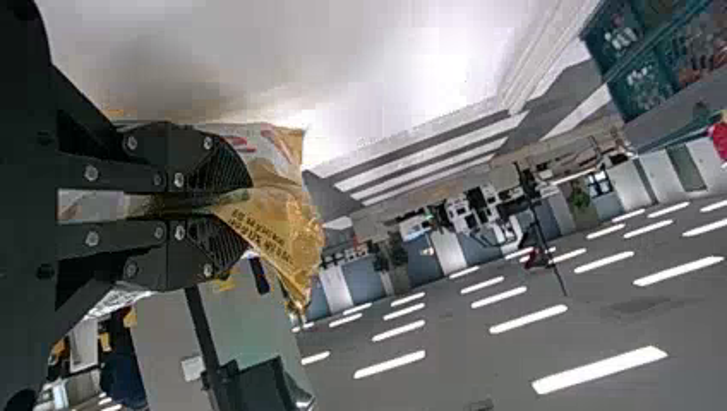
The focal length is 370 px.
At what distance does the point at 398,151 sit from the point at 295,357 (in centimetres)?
210.6

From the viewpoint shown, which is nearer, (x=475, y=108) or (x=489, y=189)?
(x=475, y=108)

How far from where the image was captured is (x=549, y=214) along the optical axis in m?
13.18

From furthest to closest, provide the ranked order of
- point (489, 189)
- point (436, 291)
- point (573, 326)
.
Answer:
point (436, 291)
point (489, 189)
point (573, 326)

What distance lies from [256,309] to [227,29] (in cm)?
250.4

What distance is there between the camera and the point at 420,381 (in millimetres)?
4955

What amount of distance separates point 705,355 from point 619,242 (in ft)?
23.33

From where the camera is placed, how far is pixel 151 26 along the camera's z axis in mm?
212

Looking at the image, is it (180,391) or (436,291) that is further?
(436,291)

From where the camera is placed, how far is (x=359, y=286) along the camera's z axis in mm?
13938

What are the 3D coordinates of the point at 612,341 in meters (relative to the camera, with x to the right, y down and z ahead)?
(2.742, 1.555, 4.155)

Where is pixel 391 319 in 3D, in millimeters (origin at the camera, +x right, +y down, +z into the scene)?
(616, 3183, 10235)

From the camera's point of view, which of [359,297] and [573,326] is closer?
[573,326]

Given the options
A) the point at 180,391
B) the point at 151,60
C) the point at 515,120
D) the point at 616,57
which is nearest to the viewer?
the point at 151,60

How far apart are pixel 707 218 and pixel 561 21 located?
1088.2 cm

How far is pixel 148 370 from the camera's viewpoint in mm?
2195

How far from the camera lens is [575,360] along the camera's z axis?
4027 millimetres

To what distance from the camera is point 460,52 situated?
0.38m

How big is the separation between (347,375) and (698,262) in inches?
229.75

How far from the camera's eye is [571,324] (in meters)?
5.09

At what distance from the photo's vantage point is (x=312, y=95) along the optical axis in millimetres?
363

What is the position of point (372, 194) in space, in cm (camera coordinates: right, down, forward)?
(5.3, -14.3, 559.4)

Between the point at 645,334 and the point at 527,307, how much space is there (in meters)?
2.73
